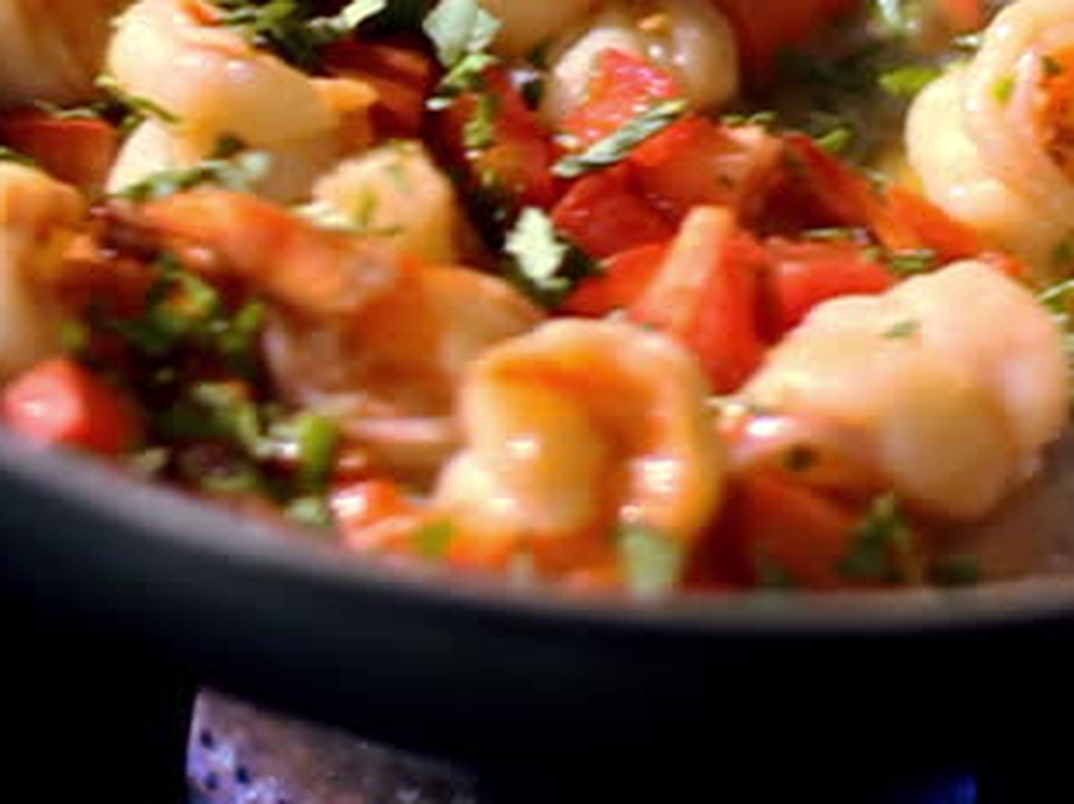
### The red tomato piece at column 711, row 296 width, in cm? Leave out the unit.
1.5

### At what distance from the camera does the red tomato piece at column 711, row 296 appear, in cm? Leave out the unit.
44.8

